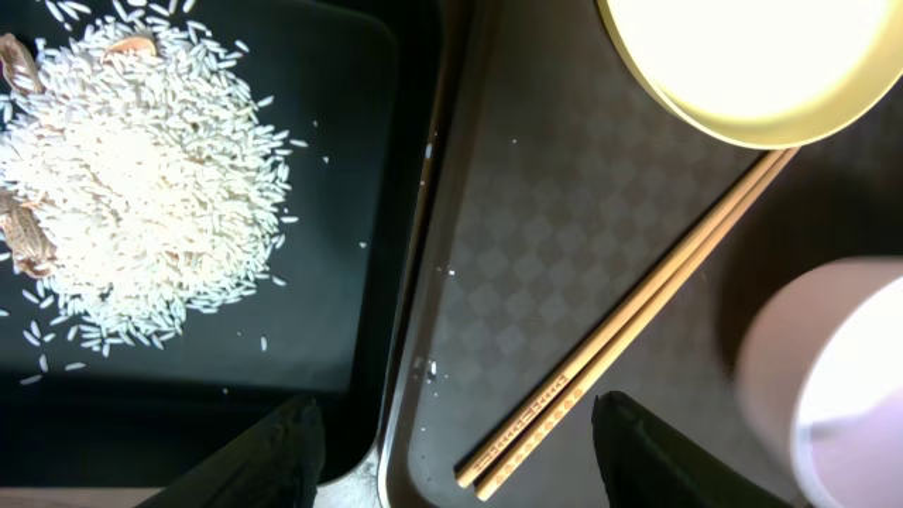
Relative to the jaws, the side-to-side position of the black tray at <114, 425> is 12.8 centimeters to the left.
In image space, the end effector points at the black tray at <114, 425> after moving down.
The along-axis distance from the fingertips to the black tray at <114, 425> works out to 5.4 centimeters.
